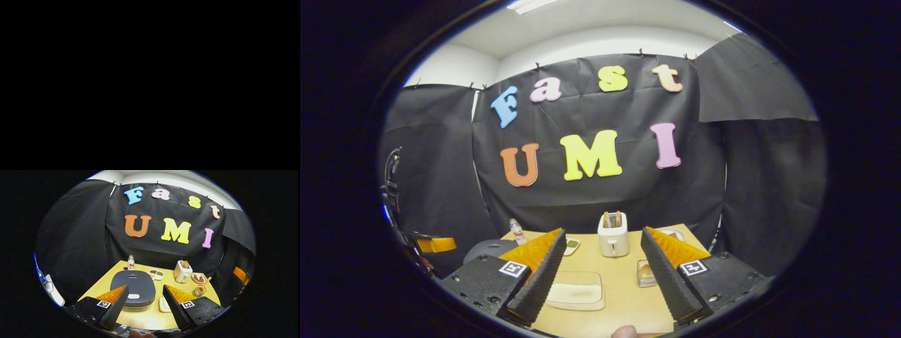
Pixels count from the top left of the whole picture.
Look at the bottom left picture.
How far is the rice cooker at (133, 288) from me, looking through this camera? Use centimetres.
29.8 cm

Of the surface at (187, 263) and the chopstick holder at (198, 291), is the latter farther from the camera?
No

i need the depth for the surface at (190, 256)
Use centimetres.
85.6 cm

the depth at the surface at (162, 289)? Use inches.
20.4 in

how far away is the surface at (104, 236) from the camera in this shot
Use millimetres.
817 mm

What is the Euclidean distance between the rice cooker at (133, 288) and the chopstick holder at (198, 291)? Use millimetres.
459 mm

